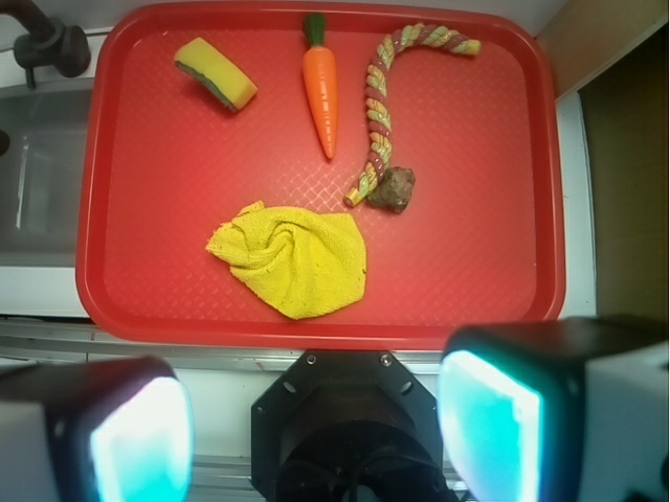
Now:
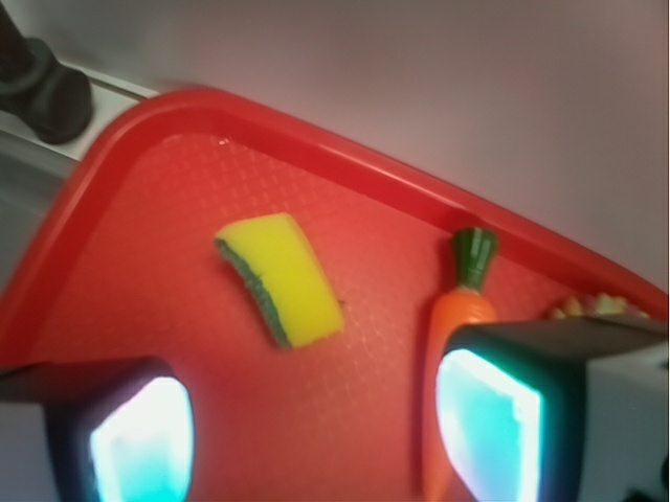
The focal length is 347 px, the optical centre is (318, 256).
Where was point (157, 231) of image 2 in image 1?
[150, 89]
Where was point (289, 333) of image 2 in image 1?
[226, 93]
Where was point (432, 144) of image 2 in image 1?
out of view
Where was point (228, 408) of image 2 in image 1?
[218, 155]
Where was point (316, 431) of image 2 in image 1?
[266, 151]
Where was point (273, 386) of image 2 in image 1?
[236, 137]
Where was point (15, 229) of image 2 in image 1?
[76, 123]
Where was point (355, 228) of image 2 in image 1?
[252, 47]
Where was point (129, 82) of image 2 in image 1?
[102, 26]
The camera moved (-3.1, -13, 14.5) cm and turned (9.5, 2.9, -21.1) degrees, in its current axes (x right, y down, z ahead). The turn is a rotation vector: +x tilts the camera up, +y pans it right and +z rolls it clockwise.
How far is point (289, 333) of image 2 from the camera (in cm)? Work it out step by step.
Same point in image 1: (226, 93)
Lens distortion: small
Without the rotation = (226, 93) rotated by (-9.5, -2.9, 21.1) degrees = (266, 133)
Disparity in y = 133 - 333 = -200 px
Pixels from centre = 133 - 256 = -123 px
Depth = (focal length · move down - pixels from centre · move ahead) / disparity = (347 · (-13) - (-123) · 14.5) / (-200) = (-4511 - (-1783.5)) / (-200) = -2727.5 / (-200) = 13.6 cm
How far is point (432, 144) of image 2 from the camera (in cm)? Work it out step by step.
Same point in image 1: out of view, so can't triangulate
Depth by eye ≈ 15.7 cm
